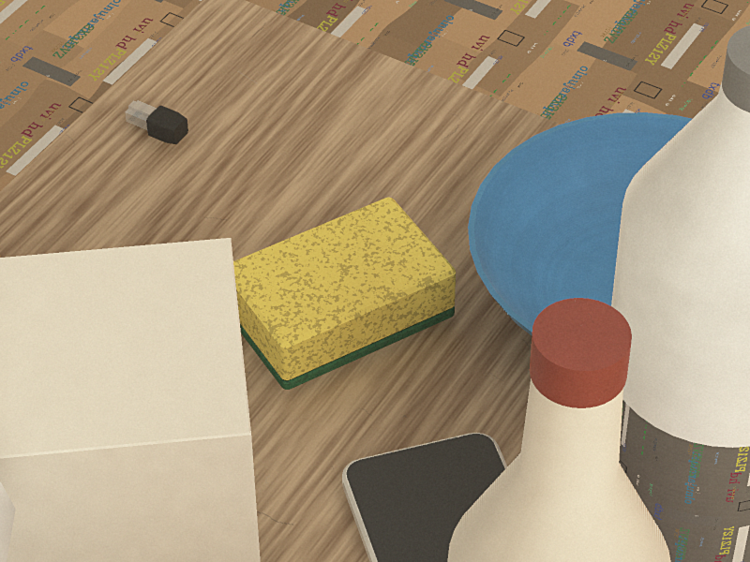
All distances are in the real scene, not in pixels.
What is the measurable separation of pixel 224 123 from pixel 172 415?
11.98 inches

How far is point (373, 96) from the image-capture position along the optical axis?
3.855 feet

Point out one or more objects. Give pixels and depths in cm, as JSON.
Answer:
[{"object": "plug", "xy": [157, 122], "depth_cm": 114.1}]

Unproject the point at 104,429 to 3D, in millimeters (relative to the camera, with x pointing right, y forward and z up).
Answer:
(-112, 886, -62)

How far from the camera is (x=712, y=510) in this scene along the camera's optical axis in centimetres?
82.9

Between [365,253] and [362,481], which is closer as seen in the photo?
[362,481]

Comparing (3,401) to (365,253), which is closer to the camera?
(3,401)

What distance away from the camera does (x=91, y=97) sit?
2.120m

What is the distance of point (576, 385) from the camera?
63.8 centimetres

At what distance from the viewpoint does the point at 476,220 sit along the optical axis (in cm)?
104.5

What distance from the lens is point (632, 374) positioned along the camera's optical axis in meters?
0.803

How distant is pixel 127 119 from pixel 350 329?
213 mm

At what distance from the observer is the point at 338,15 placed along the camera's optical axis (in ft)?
7.246

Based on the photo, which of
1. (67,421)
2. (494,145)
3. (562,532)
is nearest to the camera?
(562,532)

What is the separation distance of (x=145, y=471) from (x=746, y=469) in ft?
0.824

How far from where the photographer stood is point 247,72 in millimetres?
1190

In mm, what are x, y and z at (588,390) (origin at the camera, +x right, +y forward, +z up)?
(64, 639, -33)

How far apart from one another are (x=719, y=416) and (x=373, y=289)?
0.901 feet
